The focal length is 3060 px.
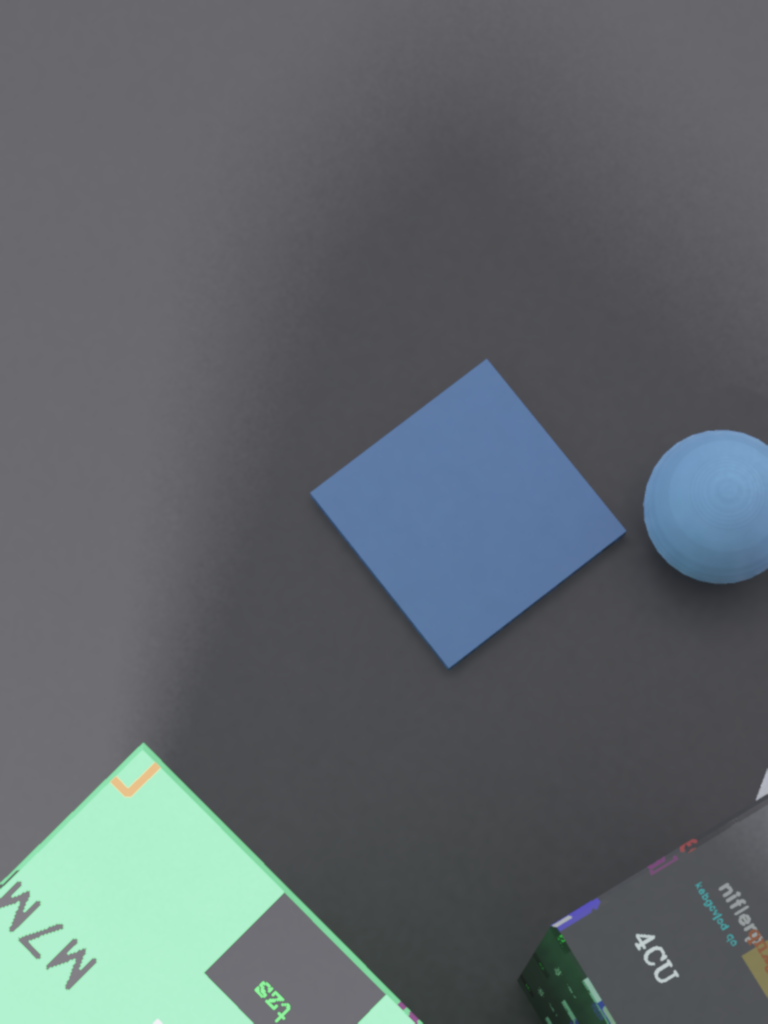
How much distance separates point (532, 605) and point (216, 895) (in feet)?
0.989

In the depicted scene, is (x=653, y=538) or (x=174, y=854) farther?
(x=653, y=538)

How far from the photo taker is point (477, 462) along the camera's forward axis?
73.3 centimetres

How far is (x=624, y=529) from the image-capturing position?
28.70 inches

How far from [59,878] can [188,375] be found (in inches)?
12.54

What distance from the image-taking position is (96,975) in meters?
0.433

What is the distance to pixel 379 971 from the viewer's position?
712 millimetres

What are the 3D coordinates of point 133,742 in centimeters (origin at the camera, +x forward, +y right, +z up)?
(72.4, -5.9, -5.5)

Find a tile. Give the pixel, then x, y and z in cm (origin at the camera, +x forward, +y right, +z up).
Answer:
(467, 514), at (73.0, 2.0, -0.1)

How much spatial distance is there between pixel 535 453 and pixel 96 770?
5.08 inches

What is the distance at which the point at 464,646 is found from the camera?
0.724 m

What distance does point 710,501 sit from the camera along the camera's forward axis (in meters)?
0.699

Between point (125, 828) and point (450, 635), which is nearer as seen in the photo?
point (125, 828)

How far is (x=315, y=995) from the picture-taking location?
17.00 inches

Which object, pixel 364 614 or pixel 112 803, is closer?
pixel 112 803

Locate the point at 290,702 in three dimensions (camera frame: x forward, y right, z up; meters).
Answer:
(0.726, -0.022, -0.045)

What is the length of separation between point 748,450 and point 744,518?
17 mm

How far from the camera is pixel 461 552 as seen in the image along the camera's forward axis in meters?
0.728
